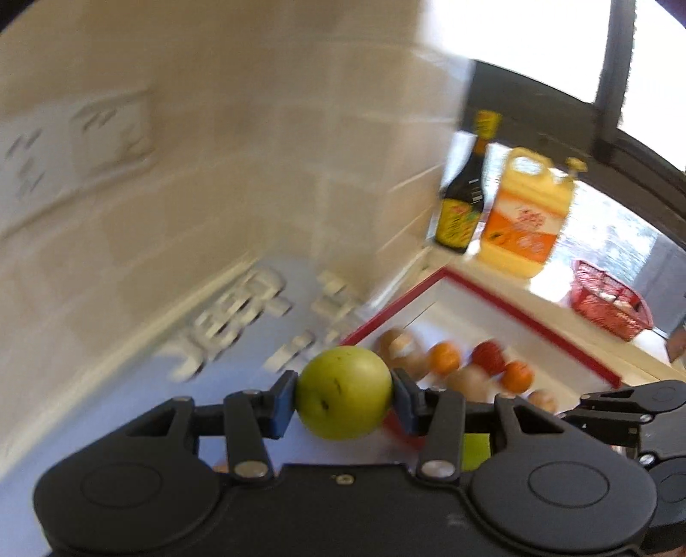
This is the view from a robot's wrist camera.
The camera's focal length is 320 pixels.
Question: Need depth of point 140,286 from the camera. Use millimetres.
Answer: I'd estimate 295 millimetres.

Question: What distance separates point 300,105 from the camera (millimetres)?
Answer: Approximately 303 millimetres.

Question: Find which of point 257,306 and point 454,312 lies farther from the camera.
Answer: The farther one is point 454,312.

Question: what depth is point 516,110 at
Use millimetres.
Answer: Maybe 430 millimetres.

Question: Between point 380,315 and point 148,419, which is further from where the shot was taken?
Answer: Point 380,315 is deeper.

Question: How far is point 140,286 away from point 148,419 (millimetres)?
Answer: I'd say 282 millimetres.

